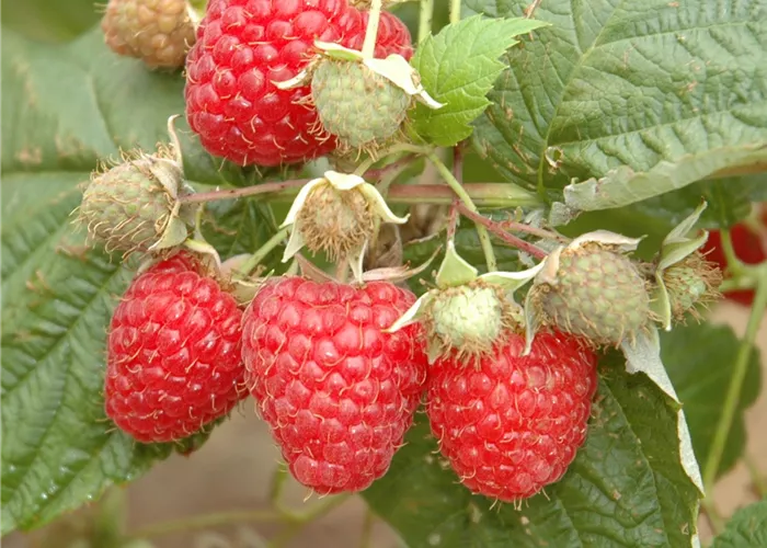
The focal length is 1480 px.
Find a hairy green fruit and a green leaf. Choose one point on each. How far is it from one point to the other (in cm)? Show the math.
Hairy green fruit: pixel (594, 295), depth ≈ 15.8 cm
Green leaf: pixel (709, 385), depth ≈ 25.5 cm
Offset in the image plane ≈ 3.8 cm
Depth offset = 25.5 - 15.8 = 9.7 cm
Total distance = √(offset in the image plane² + depth offset²) = √(3.8² + 9.7²) = 10.4 cm
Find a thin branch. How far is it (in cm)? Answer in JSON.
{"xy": [502, 232], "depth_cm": 16.7}
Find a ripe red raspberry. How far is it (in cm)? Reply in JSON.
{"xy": [334, 376], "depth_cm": 16.3}
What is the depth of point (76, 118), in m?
0.217
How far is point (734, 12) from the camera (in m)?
0.169
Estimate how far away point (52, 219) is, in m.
0.212
